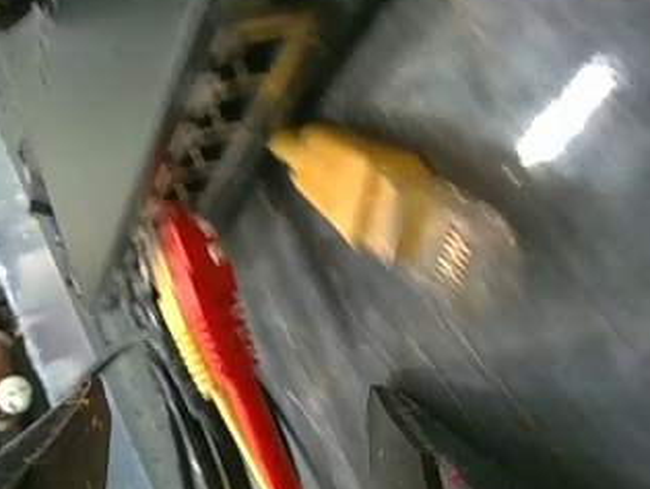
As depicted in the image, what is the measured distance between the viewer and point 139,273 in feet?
0.603

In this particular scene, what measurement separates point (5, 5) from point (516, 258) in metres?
0.115

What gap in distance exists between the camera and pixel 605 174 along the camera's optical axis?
90 mm

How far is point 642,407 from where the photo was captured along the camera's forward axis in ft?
0.315

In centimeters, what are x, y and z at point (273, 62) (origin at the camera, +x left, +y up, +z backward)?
(0.7, 2.4, -10.9)

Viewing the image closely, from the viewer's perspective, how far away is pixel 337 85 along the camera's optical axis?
13.2 cm

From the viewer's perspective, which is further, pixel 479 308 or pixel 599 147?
pixel 479 308

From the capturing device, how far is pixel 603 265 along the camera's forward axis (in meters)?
0.095

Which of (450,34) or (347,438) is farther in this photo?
(347,438)

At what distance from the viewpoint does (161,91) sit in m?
0.109

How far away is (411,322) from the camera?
5.35 inches

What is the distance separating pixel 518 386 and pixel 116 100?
0.077 m

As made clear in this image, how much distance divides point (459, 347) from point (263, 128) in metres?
0.046

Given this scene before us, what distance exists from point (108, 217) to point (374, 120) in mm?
62

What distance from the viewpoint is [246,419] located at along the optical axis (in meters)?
0.153

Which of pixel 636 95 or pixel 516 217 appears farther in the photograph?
pixel 516 217

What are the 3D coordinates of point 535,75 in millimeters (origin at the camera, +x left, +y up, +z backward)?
(-24, 19, -95)
